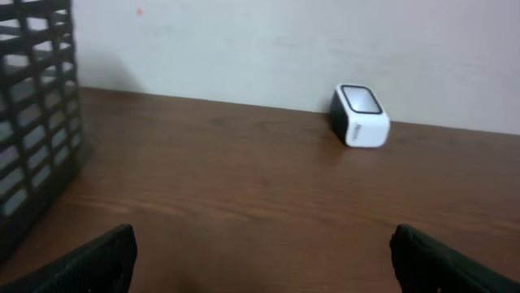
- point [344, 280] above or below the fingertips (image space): below
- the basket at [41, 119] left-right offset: left: 208 mm
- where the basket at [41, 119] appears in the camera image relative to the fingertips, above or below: above
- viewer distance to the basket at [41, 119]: 245 mm
